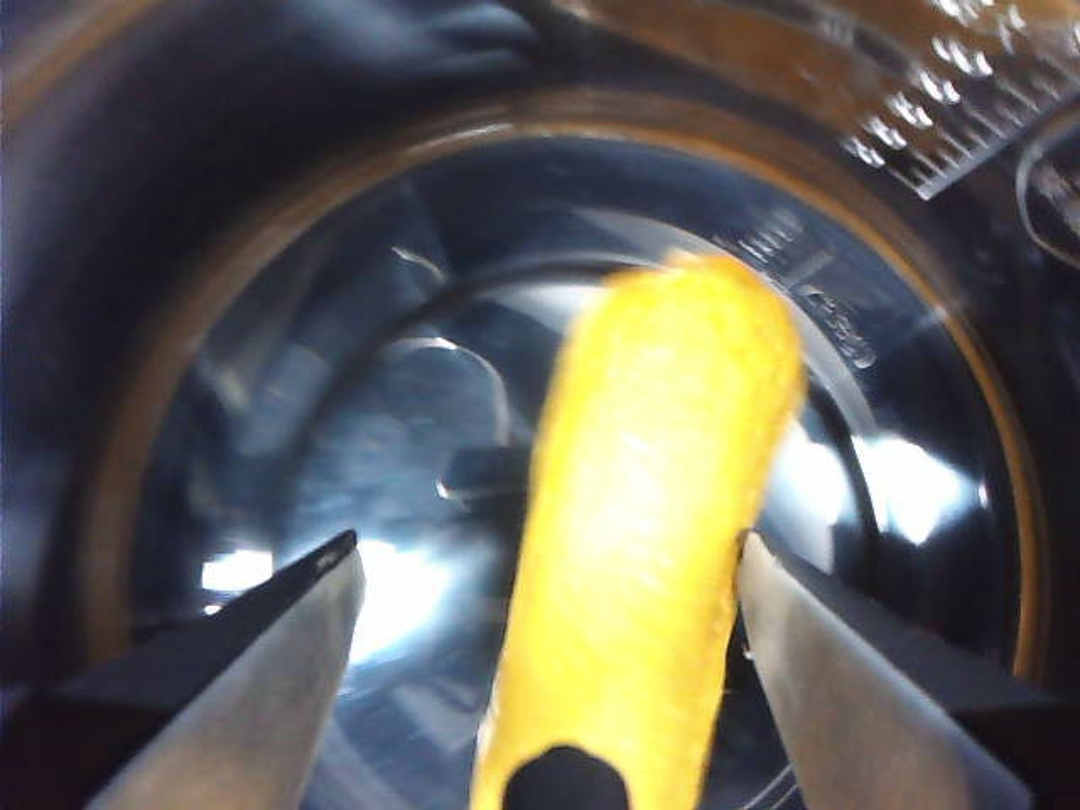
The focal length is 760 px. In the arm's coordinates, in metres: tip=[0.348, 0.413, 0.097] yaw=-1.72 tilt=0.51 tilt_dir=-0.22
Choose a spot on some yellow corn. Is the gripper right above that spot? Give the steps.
Yellow corn: at (652, 559)
Going straight down, the gripper lands at: (552, 549)
Offset right in the image ≈ 0.015 m
Offset up in the image ≈ -0.001 m
Image right, in the arm's axes = (cos(yaw), sin(yaw)) = (cos(-1.72), sin(-1.72)) = (-0.149, -0.989)
Image up, in the arm's axes = (-sin(yaw), cos(yaw)) = (0.989, -0.149)
Move = offset right · image right + offset up · image up = 0.015 · (-0.149, -0.989) + (-0.001) · (0.989, -0.149) = (-0.003, -0.015) m
Goal = tip + move = (0.348, 0.413) + (-0.003, -0.015) = (0.345, 0.398) m
Length of the move = √((-0.003)² + (-0.015)²) = 0.015 m
Lined up (within 0.02 m)? 0.015 < 0.02, so yes
